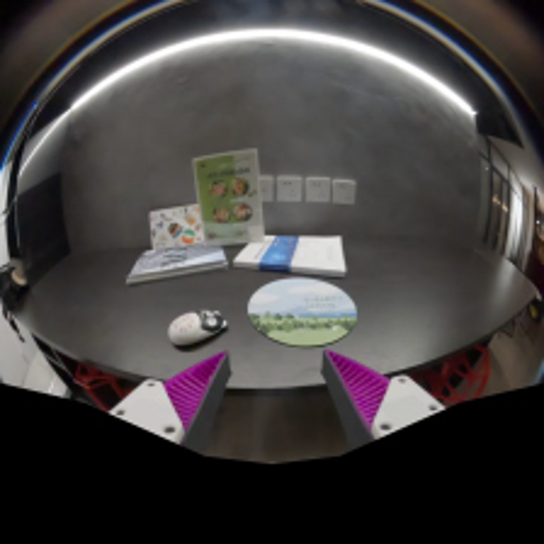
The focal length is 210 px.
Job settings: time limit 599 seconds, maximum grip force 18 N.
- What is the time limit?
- The time limit is 599 seconds.
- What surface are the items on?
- A dark table
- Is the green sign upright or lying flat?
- Upright
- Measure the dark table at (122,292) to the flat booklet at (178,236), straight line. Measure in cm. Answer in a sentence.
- They're about 32.3 centimeters apart.
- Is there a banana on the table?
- No, there is no banana on the table.
